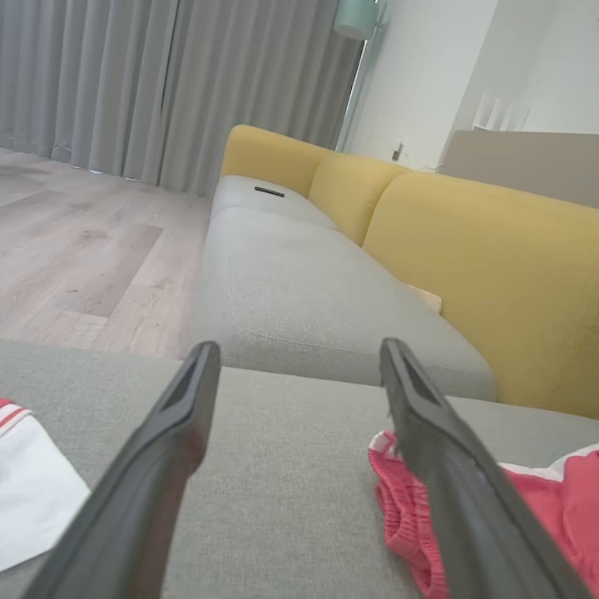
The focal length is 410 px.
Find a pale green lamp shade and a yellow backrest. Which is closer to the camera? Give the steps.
Pale green lamp shade: at (350, 27), depth ~ 284.5 cm
Yellow backrest: at (583, 294), depth ~ 70.8 cm
Depths: 70.8 < 284.5
Answer: yellow backrest
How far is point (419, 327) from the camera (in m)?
0.828
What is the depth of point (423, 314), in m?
0.920
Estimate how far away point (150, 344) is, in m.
1.154
